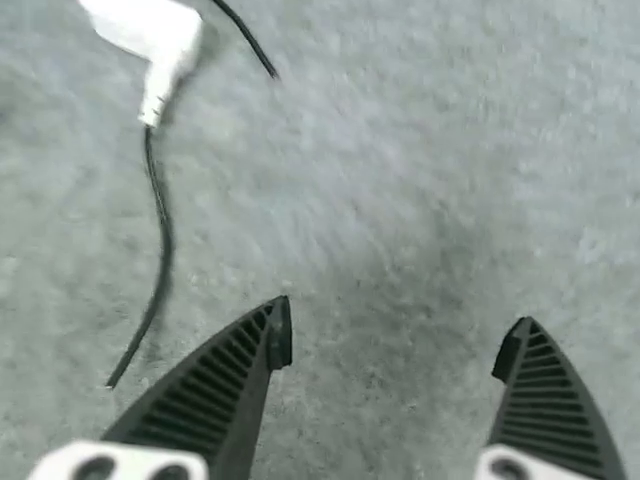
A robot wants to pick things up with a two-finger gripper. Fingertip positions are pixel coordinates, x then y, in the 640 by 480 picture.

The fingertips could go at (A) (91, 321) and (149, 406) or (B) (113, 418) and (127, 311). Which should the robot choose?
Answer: A

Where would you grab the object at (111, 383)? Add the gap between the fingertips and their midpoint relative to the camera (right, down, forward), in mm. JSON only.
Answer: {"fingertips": [[103, 329], [171, 354]], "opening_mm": 31, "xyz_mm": [-86, 45, 201]}

